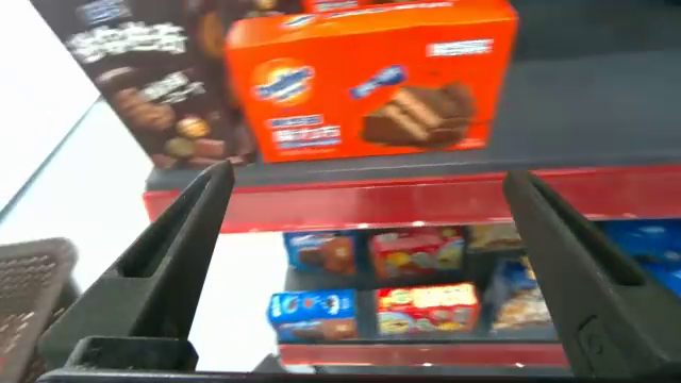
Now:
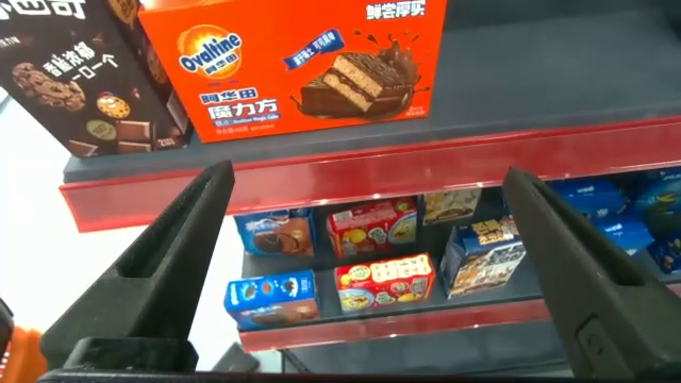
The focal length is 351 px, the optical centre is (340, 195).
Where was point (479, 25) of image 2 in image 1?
[539, 58]
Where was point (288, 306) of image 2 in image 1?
[328, 323]
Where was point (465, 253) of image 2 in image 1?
[512, 286]
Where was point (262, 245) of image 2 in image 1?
[305, 260]
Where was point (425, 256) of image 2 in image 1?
[469, 286]
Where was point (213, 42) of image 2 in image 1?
[287, 73]
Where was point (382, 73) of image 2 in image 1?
[441, 106]
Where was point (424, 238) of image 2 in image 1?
[469, 267]
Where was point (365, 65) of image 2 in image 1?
[425, 98]
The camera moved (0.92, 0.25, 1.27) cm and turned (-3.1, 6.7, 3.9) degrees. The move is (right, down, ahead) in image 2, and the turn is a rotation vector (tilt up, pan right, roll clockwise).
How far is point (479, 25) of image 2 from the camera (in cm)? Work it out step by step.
Same point in image 1: (539, 58)
Lens distortion: small
Without the rotation = (539, 58) rotated by (3.1, -6.7, -3.9) degrees = (482, 32)
Parallax in y = 32 − 25 = 7 px, too small to triangulate
Estimated depth ≈ 34.1 cm
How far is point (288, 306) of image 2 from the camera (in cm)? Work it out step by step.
Same point in image 1: (328, 323)
Lens distortion: small
Without the rotation = (328, 323) rotated by (3.1, -6.7, -3.9) degrees = (295, 305)
Parallax in x = 295 − 288 = 7 px, too small to triangulate
Estimated depth ≈ 52.7 cm
